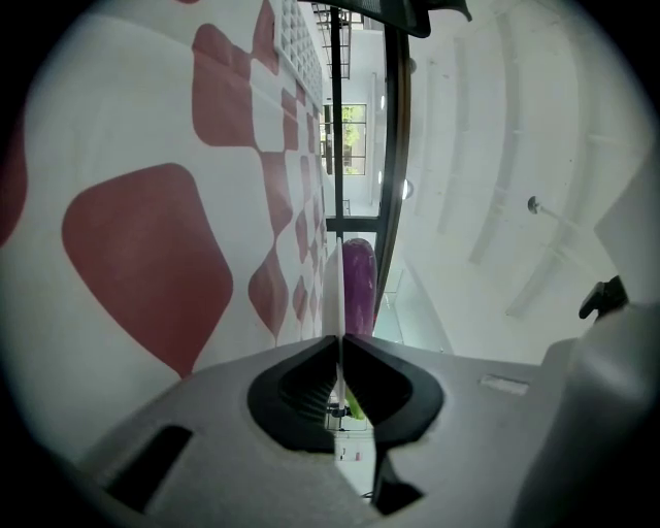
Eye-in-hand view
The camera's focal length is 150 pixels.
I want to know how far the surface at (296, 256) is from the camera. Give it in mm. 258
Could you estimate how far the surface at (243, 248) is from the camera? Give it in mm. 117
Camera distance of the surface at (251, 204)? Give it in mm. 122
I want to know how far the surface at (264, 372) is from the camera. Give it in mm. 61
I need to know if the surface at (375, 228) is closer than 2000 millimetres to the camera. yes
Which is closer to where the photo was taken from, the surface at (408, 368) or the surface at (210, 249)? surface at (408, 368)
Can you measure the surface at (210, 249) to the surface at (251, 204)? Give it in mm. 59
